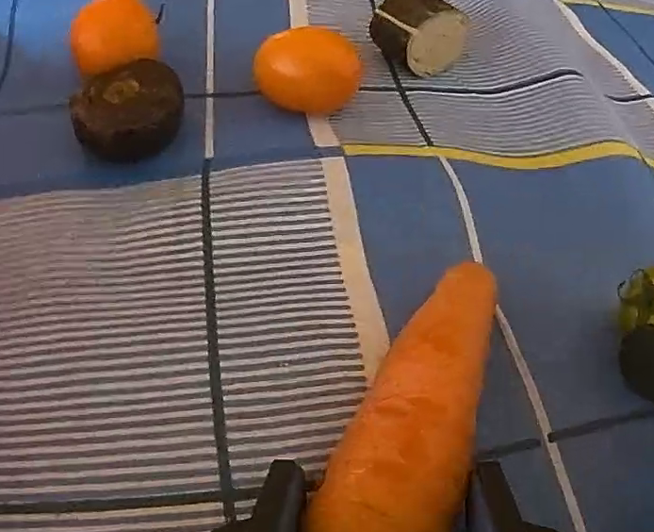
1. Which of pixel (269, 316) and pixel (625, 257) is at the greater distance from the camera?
Pixel (625, 257).
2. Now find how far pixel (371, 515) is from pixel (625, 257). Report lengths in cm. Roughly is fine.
~13 cm.
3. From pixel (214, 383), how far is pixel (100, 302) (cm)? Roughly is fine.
~4 cm.
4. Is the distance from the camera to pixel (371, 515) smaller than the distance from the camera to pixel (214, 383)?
Yes.
